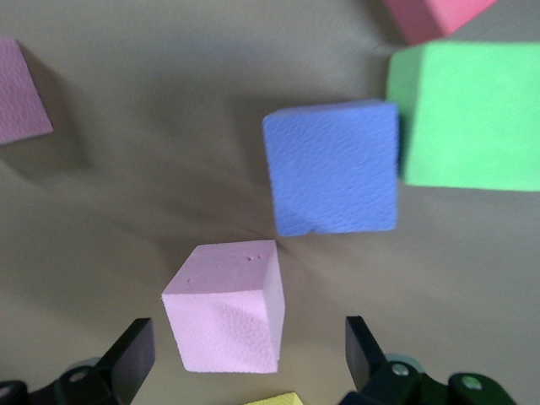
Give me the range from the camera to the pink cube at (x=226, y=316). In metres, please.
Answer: 0.182 meters.
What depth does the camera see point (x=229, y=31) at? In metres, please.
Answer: 0.189 meters.
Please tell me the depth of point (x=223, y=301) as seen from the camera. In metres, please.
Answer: 0.179 meters.
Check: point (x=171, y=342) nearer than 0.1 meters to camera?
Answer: Nope.
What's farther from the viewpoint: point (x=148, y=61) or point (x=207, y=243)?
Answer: Point (x=207, y=243).
